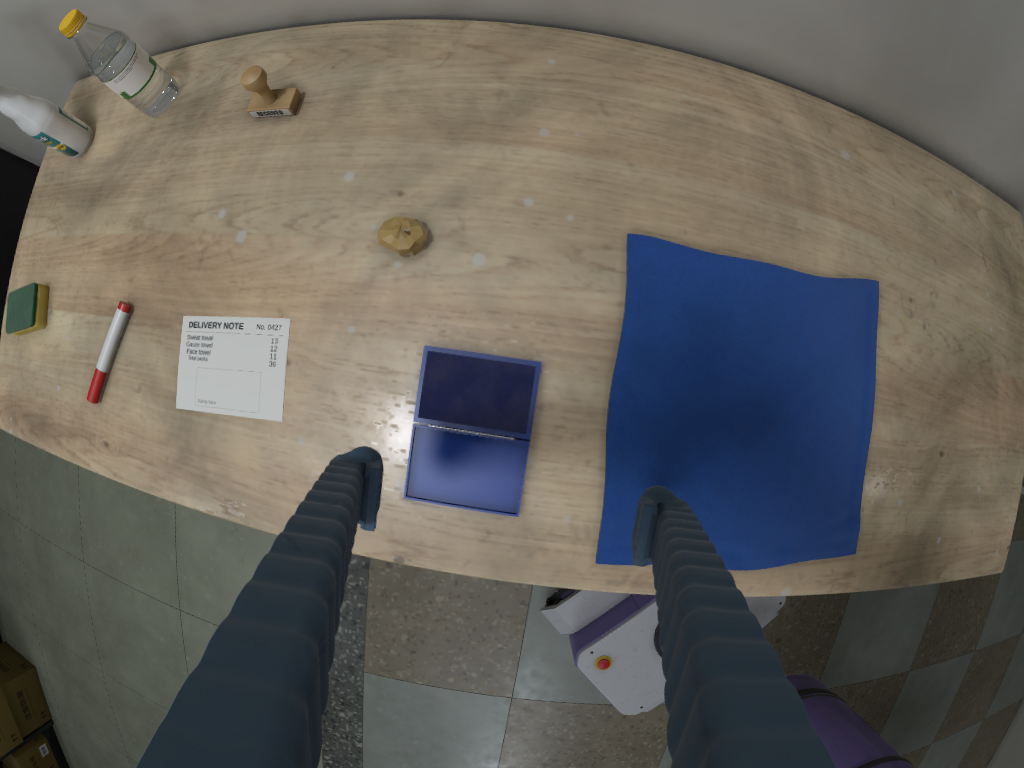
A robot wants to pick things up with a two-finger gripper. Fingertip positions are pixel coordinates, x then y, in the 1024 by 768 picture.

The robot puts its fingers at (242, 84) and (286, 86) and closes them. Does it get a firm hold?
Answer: Yes

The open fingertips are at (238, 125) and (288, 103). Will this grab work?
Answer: No

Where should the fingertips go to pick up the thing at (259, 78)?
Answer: [[238, 97], [286, 75]]

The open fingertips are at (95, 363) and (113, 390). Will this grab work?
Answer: Yes

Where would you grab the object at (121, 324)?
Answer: [[101, 340], [124, 364]]

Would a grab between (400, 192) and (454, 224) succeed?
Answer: No

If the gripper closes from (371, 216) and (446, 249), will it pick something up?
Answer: Yes

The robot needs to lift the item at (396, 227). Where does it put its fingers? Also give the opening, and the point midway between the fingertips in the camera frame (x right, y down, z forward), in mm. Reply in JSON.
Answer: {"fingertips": [[399, 267], [408, 213]], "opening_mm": 57, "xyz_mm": [-105, -140, 436]}

